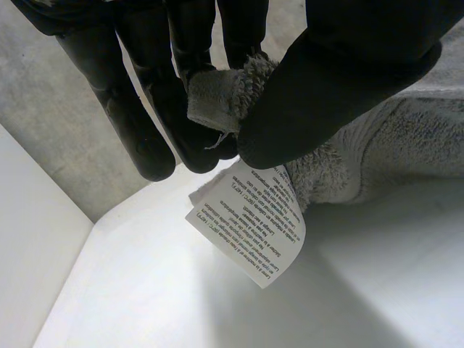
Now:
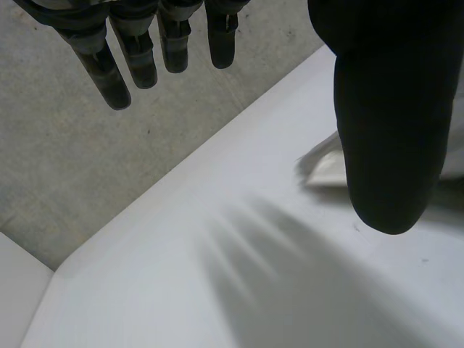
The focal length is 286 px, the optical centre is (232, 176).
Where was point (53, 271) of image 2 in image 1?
[93, 223]
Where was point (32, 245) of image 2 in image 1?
[77, 196]
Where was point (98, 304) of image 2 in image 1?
[141, 254]
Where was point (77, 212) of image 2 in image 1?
[121, 171]
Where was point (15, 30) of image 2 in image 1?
out of view
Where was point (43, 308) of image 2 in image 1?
[85, 253]
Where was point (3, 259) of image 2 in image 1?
[53, 203]
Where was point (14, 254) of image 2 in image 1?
[61, 201]
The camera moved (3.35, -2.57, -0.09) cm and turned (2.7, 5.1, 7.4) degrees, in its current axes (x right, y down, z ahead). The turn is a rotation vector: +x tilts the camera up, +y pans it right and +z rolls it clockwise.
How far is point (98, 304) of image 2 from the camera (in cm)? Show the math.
In image 1: (141, 254)
Lens distortion: small
Corrected for the turn = (141, 254) rotated by (-2.7, -5.1, -7.4) degrees = (123, 285)
Parallax in x = 123 - 98 = 25 px
Pixels from centre = 123 - 232 = -109 px
Depth = (focal length * move right - pixels from centre * move ahead) / parallax = (286 * 3.35 - (-109) * (-0.09)) / 25 = (958.1 - 9.81) / 25 = 948.29 / 25 = 37.9 cm
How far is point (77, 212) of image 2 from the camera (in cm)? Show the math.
In image 1: (121, 171)
Lens distortion: small
Corrected for the turn = (121, 171) rotated by (-2.7, -5.1, -7.4) degrees = (92, 201)
Parallax in x = 92 - 77 = 15 px
Pixels from centre = 92 - 232 = -140 px
Depth = (focal length * move right - pixels from centre * move ahead) / parallax = (286 * 3.35 - (-140) * (-0.09)) / 15 = (958.1 - 12.6) / 15 = 945.5 / 15 = 63.0 cm
